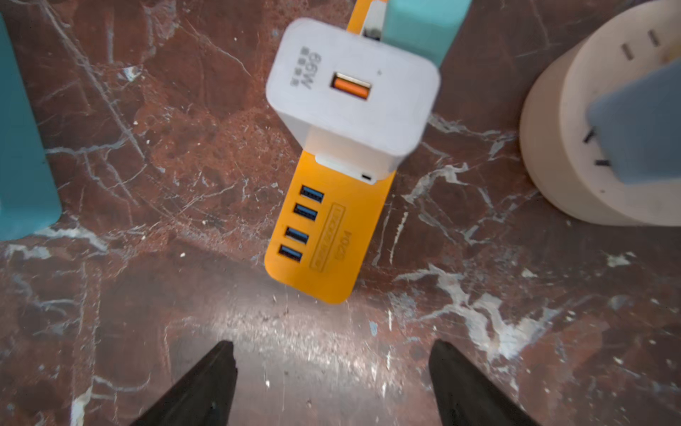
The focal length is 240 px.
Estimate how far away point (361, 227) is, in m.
0.123
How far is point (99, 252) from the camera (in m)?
0.169
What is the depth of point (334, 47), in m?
0.074
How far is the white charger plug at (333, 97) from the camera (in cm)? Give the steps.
True size ≈ 5.1 cm
Edges: (269, 74), (423, 130)
Size in pixels = √((423 - 269)² + (130 - 74)²) = 164 px
Distance = focal length × true size / size in pixels = 240 × 5.1 / 164 = 7.5 cm
